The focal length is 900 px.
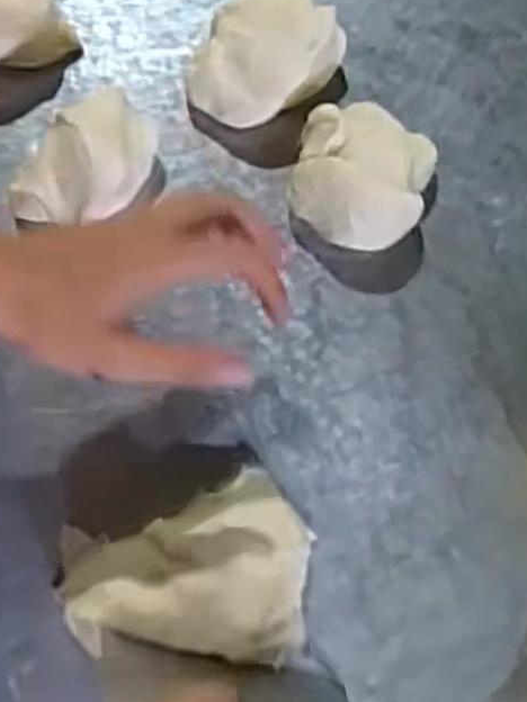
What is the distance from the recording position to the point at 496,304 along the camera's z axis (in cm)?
58.1

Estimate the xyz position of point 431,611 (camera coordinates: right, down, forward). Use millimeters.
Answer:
(96, 148, 571)

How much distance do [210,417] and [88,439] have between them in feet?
0.248

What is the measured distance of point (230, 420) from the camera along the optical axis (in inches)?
22.08

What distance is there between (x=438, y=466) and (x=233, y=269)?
220 millimetres

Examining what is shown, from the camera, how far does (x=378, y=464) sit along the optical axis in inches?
22.47

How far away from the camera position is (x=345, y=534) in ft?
1.887

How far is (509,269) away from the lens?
58.1 cm

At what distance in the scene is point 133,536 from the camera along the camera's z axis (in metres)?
0.541

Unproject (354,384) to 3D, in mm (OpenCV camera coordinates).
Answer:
(54, 18, 571)

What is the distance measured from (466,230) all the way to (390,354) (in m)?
0.094

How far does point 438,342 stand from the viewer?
1.892ft

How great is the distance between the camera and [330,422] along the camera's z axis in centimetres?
57.0

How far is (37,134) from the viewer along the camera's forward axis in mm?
559

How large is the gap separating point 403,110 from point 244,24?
12.1 cm

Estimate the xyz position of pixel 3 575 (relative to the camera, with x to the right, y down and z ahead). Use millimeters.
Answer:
(-155, 131, 547)

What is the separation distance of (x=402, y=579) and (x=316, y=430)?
0.099 metres

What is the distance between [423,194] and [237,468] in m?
0.204
